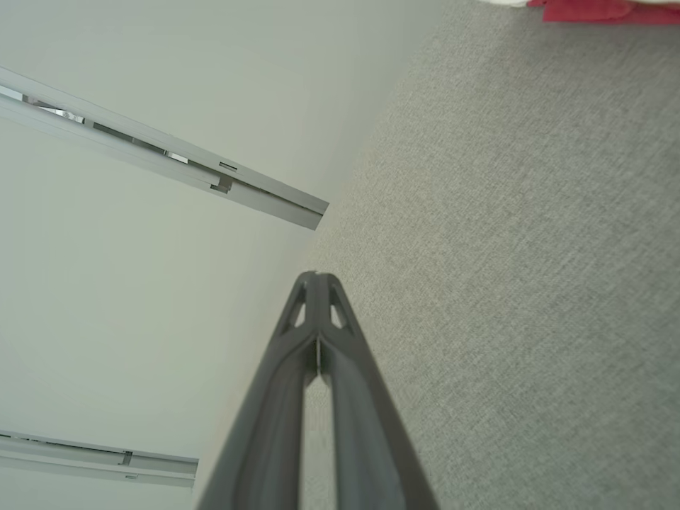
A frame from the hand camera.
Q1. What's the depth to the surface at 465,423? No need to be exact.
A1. 171 mm.

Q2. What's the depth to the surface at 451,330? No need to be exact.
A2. 193 mm.

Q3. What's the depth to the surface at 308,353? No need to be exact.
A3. 78 mm.

